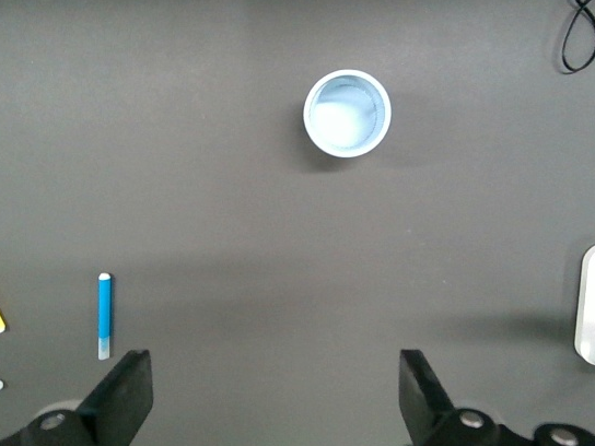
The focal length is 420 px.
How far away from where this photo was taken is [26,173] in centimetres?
58.8

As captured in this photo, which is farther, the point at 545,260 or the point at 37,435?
the point at 545,260

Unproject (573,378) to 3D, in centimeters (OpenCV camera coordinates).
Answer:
(39.1, 22.1, 60.0)

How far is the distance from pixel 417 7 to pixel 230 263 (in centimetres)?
41.0

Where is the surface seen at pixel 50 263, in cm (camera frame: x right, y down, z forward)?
(-36.2, 6.0, 61.6)

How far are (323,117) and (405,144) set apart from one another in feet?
0.366

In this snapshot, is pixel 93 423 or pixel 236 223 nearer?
pixel 93 423

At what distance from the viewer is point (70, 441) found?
9.7 cm

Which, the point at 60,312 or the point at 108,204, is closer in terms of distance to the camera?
the point at 108,204

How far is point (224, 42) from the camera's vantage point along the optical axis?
531 millimetres

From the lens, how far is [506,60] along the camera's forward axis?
514 millimetres

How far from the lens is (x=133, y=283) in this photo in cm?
61.3

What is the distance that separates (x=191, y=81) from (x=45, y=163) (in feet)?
0.789

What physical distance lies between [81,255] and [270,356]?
12.30 inches

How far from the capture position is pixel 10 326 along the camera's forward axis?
64.3cm

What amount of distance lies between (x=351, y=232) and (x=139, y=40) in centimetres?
37.4

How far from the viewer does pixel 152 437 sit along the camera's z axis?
2.196ft

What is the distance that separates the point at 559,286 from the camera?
1.878ft

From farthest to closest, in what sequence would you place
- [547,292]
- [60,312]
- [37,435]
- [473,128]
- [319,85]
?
[60,312]
[547,292]
[473,128]
[319,85]
[37,435]

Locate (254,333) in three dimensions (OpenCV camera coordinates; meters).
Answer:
(-0.063, 0.161, 0.617)

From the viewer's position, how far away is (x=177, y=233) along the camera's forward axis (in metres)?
0.592

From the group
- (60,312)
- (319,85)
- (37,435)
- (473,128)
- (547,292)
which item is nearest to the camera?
(37,435)

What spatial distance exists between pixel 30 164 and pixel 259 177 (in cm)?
32.6
